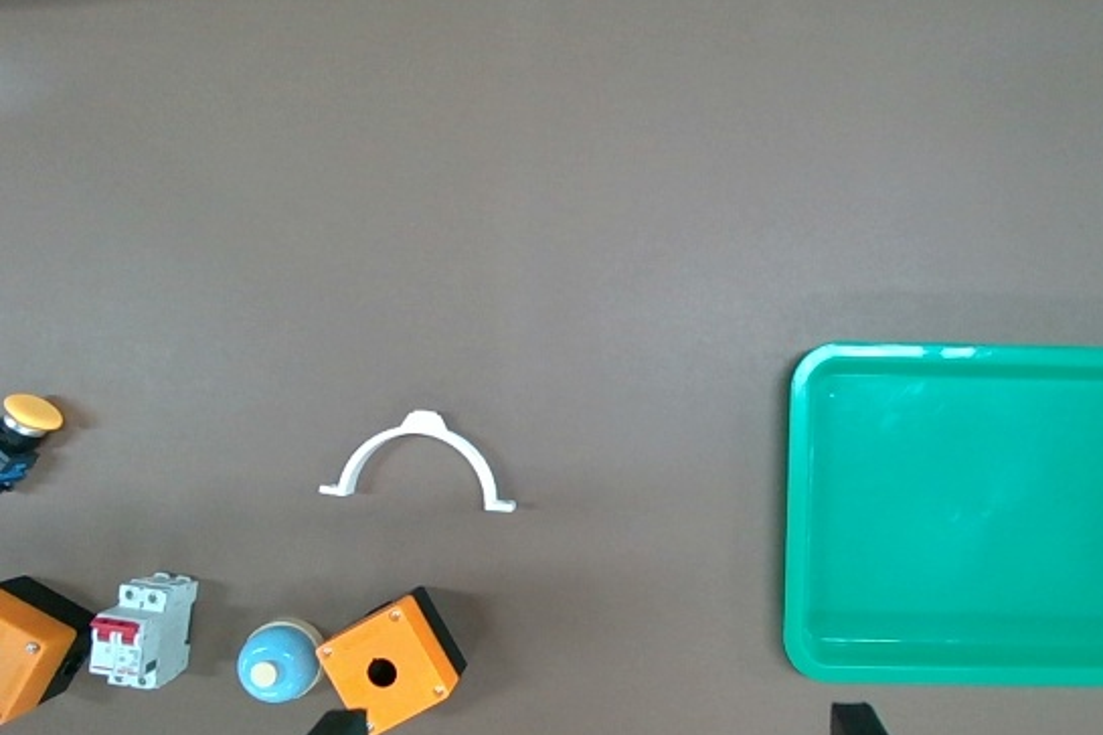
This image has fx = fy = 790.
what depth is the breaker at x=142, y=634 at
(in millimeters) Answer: 567 mm
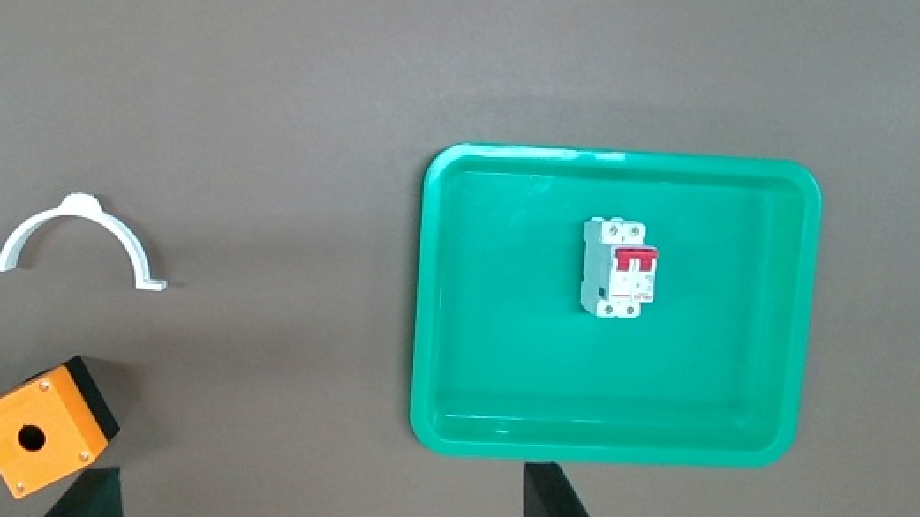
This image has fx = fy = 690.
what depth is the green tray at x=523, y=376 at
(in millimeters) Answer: 598 mm
